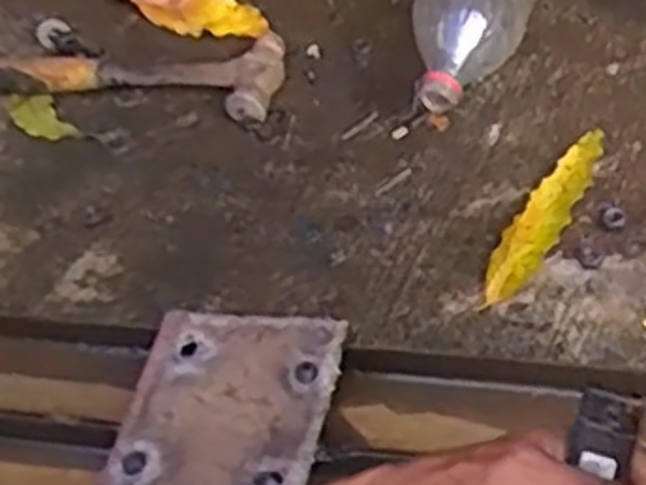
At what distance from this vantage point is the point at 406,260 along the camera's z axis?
2.609ft

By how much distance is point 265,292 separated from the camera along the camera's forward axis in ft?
2.660

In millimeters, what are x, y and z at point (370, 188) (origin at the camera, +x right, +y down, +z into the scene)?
(40, -42, 845)

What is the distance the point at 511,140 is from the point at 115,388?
340 millimetres

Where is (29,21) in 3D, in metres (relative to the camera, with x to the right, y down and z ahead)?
(-0.248, -0.197, 1.038)

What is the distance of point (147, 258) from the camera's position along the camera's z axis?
2.830ft

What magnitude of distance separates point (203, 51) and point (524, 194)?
1.132ft

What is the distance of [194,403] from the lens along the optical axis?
0.705m

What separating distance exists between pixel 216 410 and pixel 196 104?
1.082 feet

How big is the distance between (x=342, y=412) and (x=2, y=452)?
0.227 meters

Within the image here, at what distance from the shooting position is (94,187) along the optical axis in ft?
3.019

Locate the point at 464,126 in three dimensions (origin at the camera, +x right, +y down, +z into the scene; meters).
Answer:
(0.115, -0.094, 0.859)

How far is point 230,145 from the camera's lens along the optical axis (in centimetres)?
91.0

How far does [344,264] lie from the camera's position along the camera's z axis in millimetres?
808

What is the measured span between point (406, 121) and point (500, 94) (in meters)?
0.080

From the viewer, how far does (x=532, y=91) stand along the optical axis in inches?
33.81

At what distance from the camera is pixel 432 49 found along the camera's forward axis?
83.1cm

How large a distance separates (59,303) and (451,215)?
28.8 centimetres
